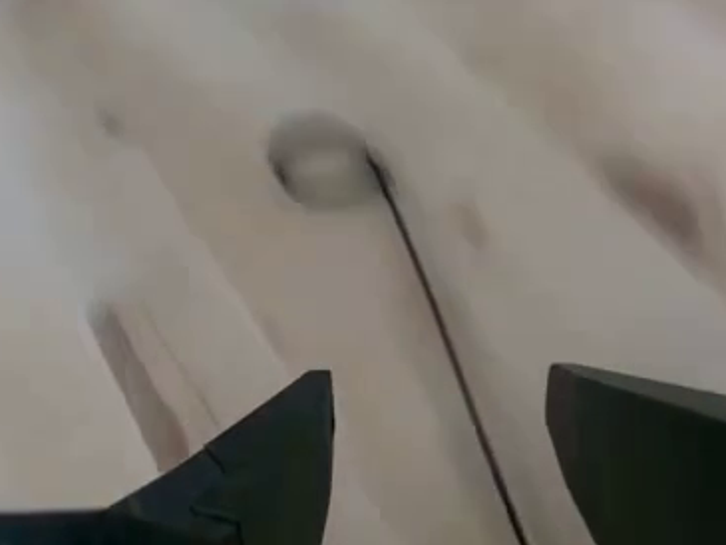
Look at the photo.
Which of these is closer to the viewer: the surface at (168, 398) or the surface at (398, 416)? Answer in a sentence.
Checking the surface at (168, 398) against the surface at (398, 416), the one with less depth is the surface at (398, 416).
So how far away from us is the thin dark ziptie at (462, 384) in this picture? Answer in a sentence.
The picture puts the thin dark ziptie at (462, 384) at a depth of 139 mm.
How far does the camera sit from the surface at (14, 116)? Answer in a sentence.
The distance between the lens and the surface at (14, 116) is 229 mm.
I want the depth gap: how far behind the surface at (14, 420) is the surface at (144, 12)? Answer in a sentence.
Subtracting the depth of the surface at (14, 420) from that of the surface at (144, 12) gives 35 mm.
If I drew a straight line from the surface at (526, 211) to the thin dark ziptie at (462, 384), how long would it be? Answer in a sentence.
Taking depth into account, the surface at (526, 211) and the thin dark ziptie at (462, 384) are 42 mm apart.
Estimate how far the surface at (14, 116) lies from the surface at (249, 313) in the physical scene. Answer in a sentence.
The real-world distance between the surface at (249, 313) and the surface at (14, 116) is approximately 130 mm.
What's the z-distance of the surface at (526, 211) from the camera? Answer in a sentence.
The depth of the surface at (526, 211) is 146 mm.
